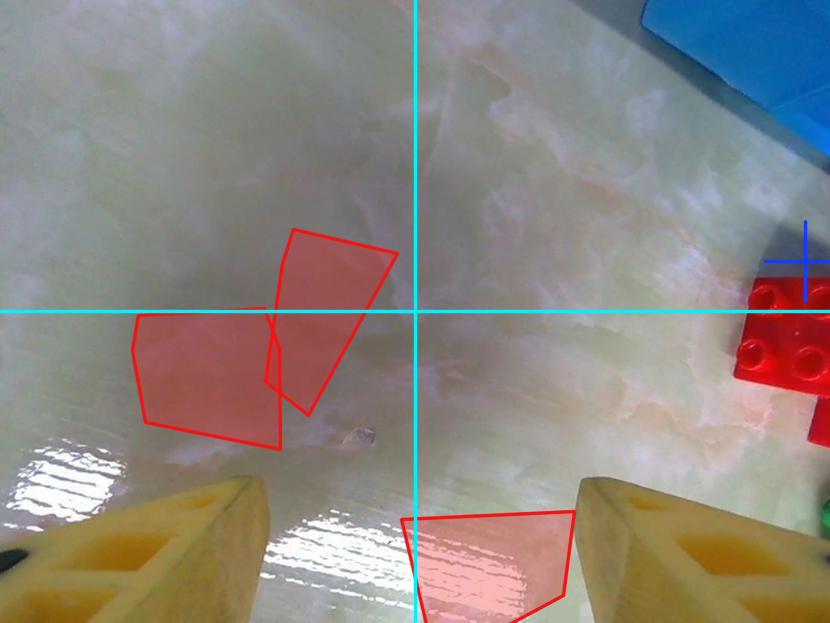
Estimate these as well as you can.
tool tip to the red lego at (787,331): 11.5 centimetres
